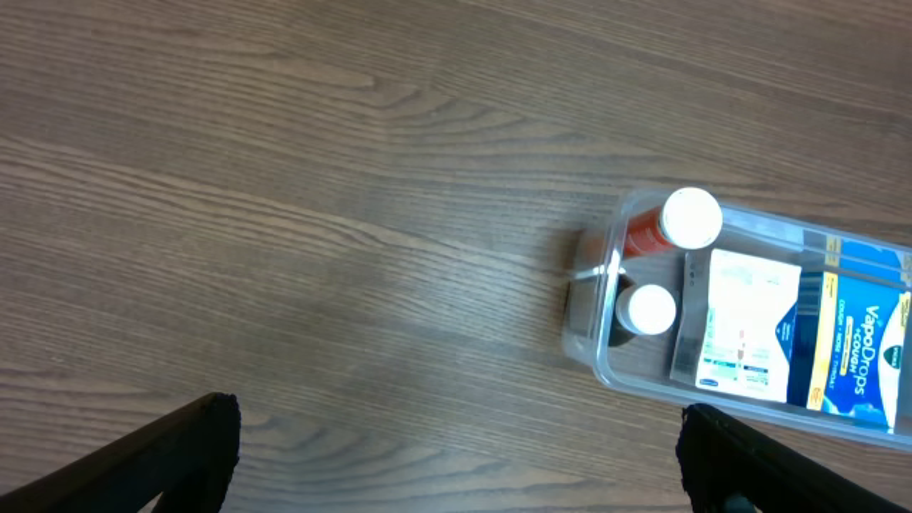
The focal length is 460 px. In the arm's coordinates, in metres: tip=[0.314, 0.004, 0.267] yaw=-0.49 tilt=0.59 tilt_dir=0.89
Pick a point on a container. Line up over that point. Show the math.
Container: at (758, 242)
Spot straight below the gripper: (411, 342)
Error right in the picture ≈ 0.258 m
Error up in the picture ≈ 0.077 m
Picture right, in the arm's axes = (cos(yaw), sin(yaw)) = (cos(-0.49), sin(-0.49)) = (0.882, -0.471)
Picture up, in the arm's axes = (-sin(yaw), cos(yaw)) = (0.471, 0.882)
Move = error right × picture right + error up × picture up = 0.258 × (0.882, -0.471) + 0.077 × (0.471, 0.882) = (0.264, -0.054) m
Target = tip + move = (0.314, 0.004) + (0.264, -0.054) = (0.578, -0.050) m
Distance to move = √(0.264² + (-0.054)²) = 0.269 m
Lined up before moving (within 0.02 m)? 0.269 ≥ 0.02, so no
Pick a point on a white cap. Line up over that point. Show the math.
White cap: at (691, 211)
Spot straight below the gripper: (411, 342)
Error right in the picture ≈ 0.148 m
Error up in the picture ≈ 0.080 m
Picture right, in the arm's axes = (cos(yaw), sin(yaw)) = (cos(-0.49), sin(-0.49)) = (0.882, -0.471)
Picture up, in the arm's axes = (-sin(yaw), cos(yaw)) = (0.471, 0.882)
Move = error right × picture right + error up × picture up = 0.148 × (0.882, -0.471) + 0.080 × (0.471, 0.882) = (0.168, 0.001) m
Target = tip + move = (0.314, 0.004) + (0.168, 0.001) = (0.482, 0.005) m
Distance to move = √(0.168² + 0.001²) = 0.168 m
Lined up before moving (within 0.02 m)? 0.168 ≥ 0.02, so no
